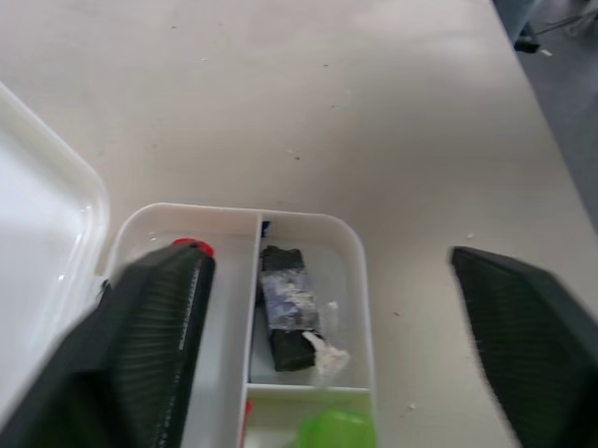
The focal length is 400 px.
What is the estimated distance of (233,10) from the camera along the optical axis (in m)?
0.278

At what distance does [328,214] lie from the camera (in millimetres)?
189

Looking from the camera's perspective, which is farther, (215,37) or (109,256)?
(215,37)

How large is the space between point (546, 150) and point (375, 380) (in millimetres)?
182

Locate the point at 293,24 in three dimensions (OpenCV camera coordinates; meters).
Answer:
(-0.004, -0.141, 0.277)

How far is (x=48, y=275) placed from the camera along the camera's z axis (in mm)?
147

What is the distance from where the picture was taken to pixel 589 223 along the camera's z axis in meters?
0.208

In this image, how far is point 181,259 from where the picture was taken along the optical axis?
0.289 feet

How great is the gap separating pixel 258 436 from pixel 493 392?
0.085 metres

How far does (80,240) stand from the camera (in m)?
0.154

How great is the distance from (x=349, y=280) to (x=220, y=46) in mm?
178

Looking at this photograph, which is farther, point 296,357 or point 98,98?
point 98,98

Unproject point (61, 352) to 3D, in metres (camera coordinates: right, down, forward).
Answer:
(-0.037, 0.020, 0.061)

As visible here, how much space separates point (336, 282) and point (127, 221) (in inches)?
3.47

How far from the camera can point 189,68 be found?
0.237 metres

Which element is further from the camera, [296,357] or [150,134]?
[150,134]

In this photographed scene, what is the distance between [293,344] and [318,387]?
0.71 inches

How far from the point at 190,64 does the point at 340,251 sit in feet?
0.503

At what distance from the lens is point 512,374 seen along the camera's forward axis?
0.240 ft

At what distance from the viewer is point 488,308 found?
0.083m

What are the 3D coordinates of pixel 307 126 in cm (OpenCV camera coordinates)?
(0.5, -5.4, 21.9)
